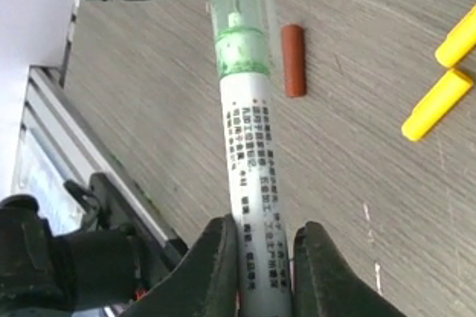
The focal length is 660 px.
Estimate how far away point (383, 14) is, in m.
0.341
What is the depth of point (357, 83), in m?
0.357
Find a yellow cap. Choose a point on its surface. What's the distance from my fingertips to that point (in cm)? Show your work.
Where the fingertips would meet: pixel (267, 233), depth ≈ 14.9 cm
Yellow cap: pixel (452, 87), depth ≈ 29.7 cm
Forward = object depth − fingertip depth = 29.7 − 14.9 = 14.8 cm
Right of the fingertips ≈ 8.0 cm
Down from the fingertips ≈ -4.8 cm
Distance = √(forward² + right² + down²) = √(14.8² + 8.0² + (-4.8)²) = 17.5 cm
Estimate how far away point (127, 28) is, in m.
0.565
